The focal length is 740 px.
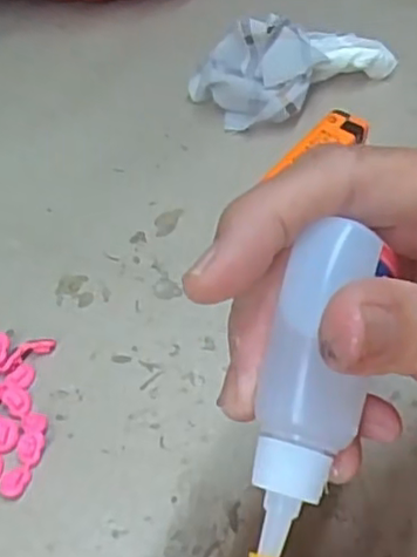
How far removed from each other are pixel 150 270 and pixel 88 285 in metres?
0.03

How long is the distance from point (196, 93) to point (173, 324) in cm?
14.7

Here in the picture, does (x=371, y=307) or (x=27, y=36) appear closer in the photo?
(x=371, y=307)

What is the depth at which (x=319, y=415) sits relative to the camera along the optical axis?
16.5 centimetres

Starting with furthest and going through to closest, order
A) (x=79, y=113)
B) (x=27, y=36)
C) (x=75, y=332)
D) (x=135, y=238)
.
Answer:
(x=27, y=36), (x=79, y=113), (x=135, y=238), (x=75, y=332)

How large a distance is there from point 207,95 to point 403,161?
0.798 ft

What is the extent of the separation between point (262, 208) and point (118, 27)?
337 millimetres

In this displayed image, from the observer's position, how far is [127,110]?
1.333 feet

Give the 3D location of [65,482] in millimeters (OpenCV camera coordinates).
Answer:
(-51, 73, 275)

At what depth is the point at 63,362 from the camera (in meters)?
0.31

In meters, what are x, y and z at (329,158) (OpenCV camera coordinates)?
(0.028, -0.027, 0.166)

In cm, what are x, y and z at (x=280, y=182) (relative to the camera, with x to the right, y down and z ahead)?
(1.6, -2.2, 16.4)

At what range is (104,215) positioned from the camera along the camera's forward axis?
357mm

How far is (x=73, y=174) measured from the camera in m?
0.38

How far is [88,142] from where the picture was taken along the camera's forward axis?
39.2cm

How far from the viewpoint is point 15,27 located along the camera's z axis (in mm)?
463

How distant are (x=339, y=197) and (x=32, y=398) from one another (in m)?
0.18

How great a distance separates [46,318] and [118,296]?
3.2 cm

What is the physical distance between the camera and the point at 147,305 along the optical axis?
32.3 cm

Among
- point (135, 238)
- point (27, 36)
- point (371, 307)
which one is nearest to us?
point (371, 307)

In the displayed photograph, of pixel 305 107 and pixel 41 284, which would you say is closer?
pixel 41 284

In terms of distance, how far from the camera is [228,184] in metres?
0.36

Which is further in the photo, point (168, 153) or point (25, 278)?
point (168, 153)
